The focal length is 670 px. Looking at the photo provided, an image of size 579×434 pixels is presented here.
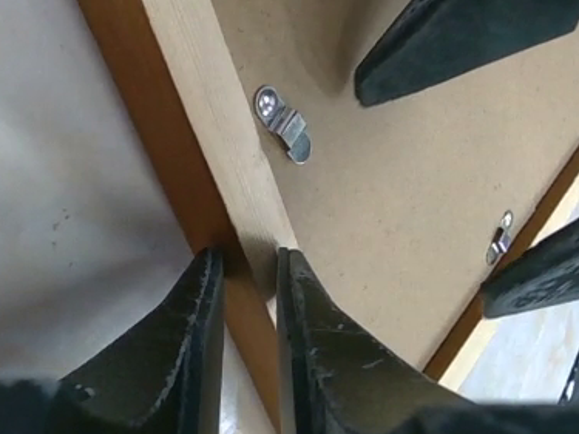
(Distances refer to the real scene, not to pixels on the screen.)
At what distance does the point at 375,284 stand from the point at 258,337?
0.165 feet

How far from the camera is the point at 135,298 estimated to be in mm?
147

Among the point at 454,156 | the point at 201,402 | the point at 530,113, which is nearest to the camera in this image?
the point at 201,402

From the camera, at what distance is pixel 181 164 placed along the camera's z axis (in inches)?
5.33

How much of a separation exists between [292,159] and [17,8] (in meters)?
0.073

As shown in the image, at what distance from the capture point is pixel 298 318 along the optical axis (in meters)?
0.105

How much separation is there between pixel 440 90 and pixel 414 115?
0.64 inches

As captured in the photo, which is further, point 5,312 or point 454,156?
point 454,156

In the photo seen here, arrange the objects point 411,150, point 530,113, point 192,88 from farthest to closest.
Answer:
point 530,113 → point 411,150 → point 192,88

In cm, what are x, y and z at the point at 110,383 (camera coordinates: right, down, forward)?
(-2.1, 1.9, 7.8)

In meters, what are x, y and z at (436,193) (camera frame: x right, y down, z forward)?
(0.047, -0.008, 0.216)

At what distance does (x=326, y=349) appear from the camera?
3.62 inches

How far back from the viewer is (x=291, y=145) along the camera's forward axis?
0.523 ft

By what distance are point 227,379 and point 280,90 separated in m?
0.075

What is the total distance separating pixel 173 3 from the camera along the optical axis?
11.7 cm

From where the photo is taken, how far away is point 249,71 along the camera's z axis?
0.149 m

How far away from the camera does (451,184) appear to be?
0.222 metres

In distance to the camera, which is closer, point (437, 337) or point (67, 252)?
point (67, 252)

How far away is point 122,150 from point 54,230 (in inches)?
0.85

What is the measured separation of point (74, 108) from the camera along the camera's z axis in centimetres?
12.6

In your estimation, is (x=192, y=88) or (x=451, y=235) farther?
(x=451, y=235)

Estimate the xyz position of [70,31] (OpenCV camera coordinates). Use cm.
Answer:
(-4.2, -3.5, 12.2)
